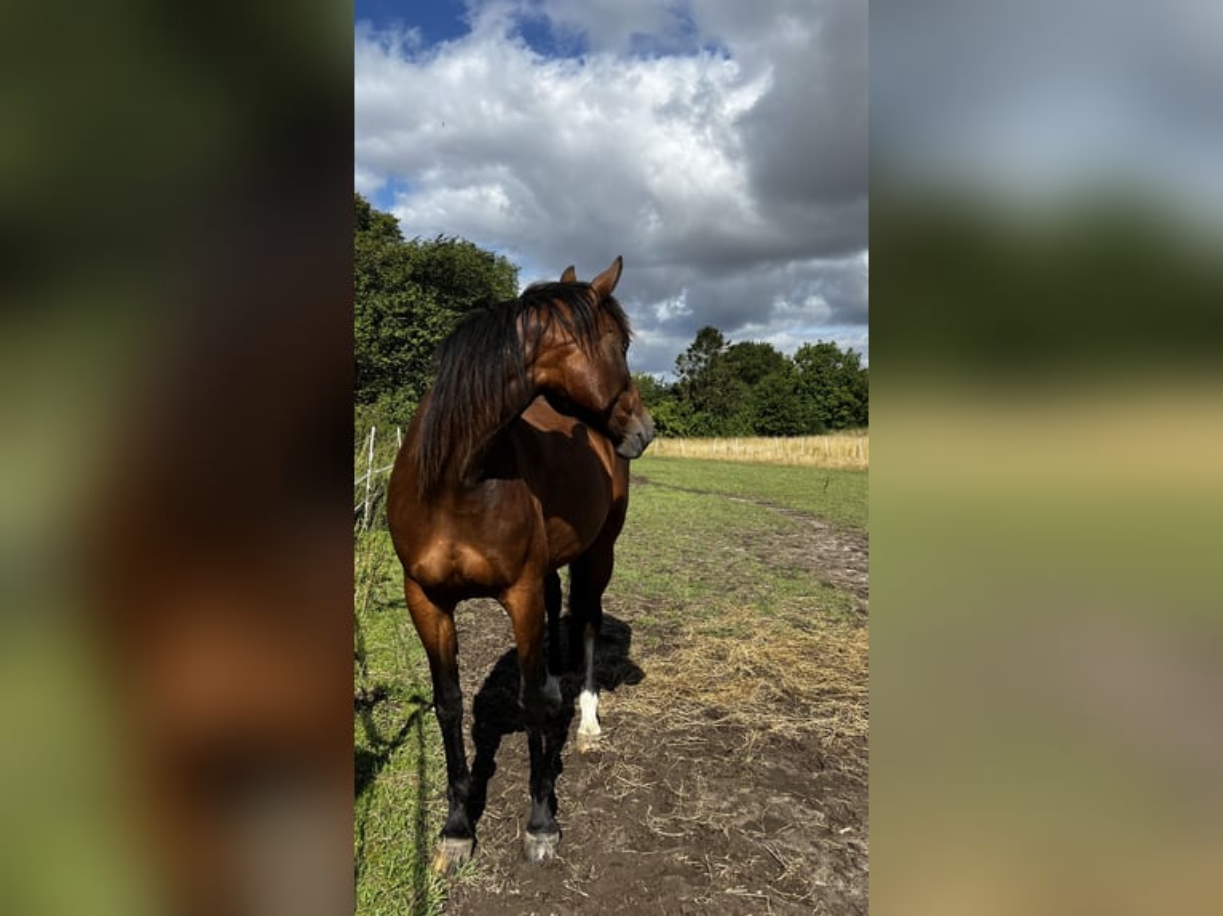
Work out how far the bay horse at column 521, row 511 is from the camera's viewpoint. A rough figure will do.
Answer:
2.6 m.
